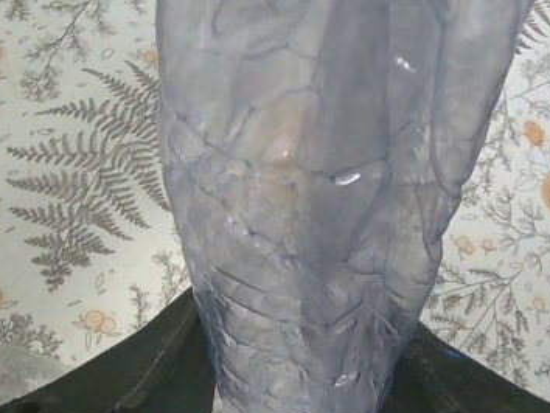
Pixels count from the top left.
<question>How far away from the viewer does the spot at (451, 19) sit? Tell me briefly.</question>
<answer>66 mm from the camera.</answer>
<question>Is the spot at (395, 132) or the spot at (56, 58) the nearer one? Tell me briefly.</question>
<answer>That's the spot at (395, 132).</answer>
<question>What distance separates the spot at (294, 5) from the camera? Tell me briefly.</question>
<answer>Somewhere near 66 mm.</answer>
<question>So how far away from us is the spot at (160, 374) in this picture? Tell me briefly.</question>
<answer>About 89 mm from the camera.</answer>
